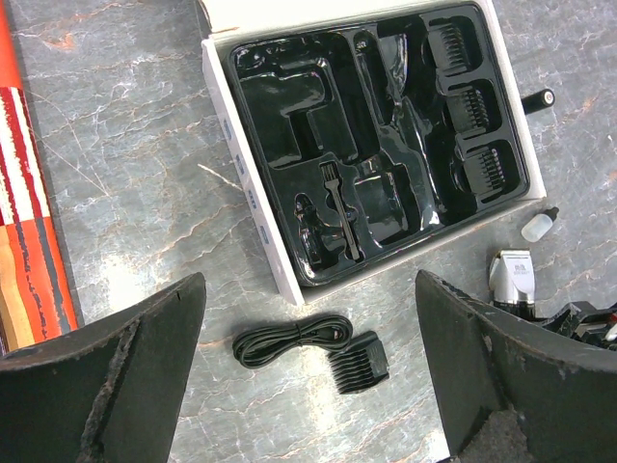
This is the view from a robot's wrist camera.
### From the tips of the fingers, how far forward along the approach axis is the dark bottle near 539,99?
The dark bottle near 539,99 is 25.4cm ahead.

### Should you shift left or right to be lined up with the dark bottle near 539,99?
Right, judging by the image.

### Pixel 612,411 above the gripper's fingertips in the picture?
No.

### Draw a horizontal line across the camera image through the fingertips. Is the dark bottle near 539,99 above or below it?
The dark bottle near 539,99 appears above the fingertips in the camera image.

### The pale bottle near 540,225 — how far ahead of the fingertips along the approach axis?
19.8cm more.

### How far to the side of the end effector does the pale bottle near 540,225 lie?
26.1cm to the right or so.

